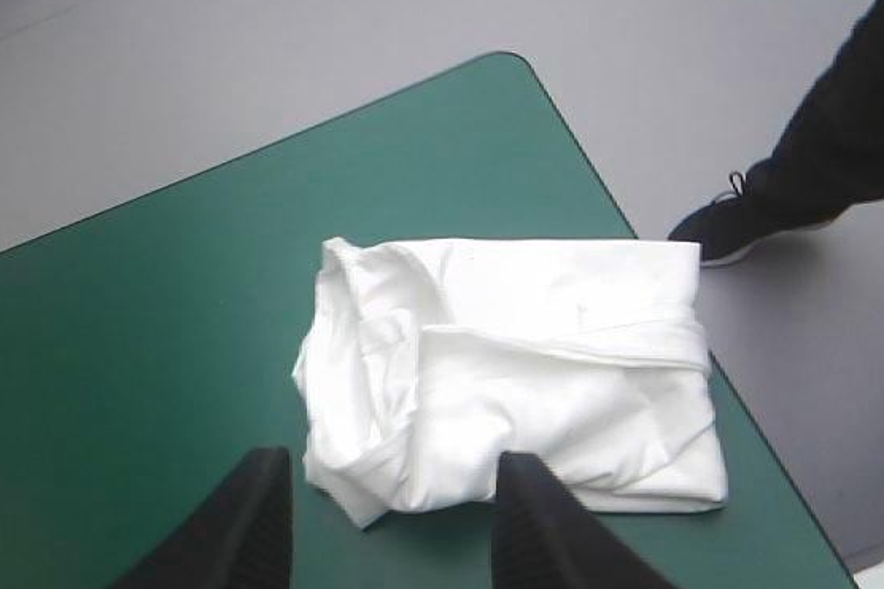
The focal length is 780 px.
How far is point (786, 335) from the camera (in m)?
1.19
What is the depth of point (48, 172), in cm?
178.5
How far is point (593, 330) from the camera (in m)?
0.49
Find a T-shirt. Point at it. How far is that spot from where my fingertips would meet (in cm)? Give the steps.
Where the fingertips would meet: pixel (391, 505), depth ≈ 12.2 cm
T-shirt: pixel (514, 378), depth ≈ 47.7 cm
Forward = object depth - fingertip depth = 47.7 - 12.2 = 35.5 cm
Right of the fingertips ≈ 7.8 cm
Down from the fingertips ≈ 1.6 cm
Distance = sqrt(forward^2 + right^2 + down^2) = sqrt(35.5^2 + 7.8^2 + 1.6^2) = 36.4 cm
